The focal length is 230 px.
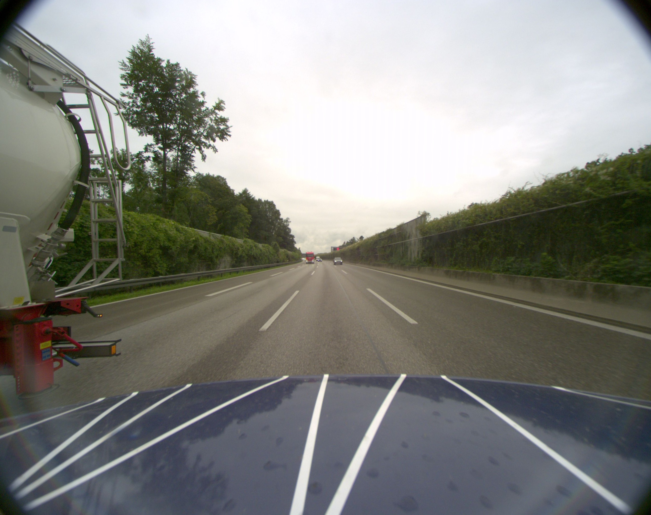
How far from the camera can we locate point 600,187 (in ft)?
18.2

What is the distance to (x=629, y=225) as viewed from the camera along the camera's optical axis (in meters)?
5.46

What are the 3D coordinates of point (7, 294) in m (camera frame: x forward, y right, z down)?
(2.05, -2.86, 0.31)

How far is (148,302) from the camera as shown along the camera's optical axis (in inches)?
389

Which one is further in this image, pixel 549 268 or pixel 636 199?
pixel 549 268

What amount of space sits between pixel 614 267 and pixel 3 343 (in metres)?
10.6

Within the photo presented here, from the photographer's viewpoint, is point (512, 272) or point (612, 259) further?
point (512, 272)

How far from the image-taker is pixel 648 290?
4881mm

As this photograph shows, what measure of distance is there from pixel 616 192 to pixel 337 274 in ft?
58.9

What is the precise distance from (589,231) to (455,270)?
5784 mm

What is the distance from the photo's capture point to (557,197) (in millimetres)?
6870

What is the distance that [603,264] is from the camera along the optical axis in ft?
18.3

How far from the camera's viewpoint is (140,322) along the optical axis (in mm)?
6604

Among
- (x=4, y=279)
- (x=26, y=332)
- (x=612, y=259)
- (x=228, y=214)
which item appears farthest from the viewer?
(x=228, y=214)

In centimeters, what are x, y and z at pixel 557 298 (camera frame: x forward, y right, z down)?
(613, 620, 102)

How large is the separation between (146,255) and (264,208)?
6745cm

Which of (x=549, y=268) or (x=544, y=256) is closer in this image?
(x=549, y=268)

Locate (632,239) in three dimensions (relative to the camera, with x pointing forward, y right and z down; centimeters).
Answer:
(542, 725, -48)

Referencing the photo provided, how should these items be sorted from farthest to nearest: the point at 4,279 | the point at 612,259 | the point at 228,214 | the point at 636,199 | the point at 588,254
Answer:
1. the point at 228,214
2. the point at 588,254
3. the point at 612,259
4. the point at 636,199
5. the point at 4,279

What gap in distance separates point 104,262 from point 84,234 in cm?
72

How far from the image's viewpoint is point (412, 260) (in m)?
19.4

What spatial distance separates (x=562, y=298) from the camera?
6.03 m

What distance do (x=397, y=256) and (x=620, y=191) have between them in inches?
701
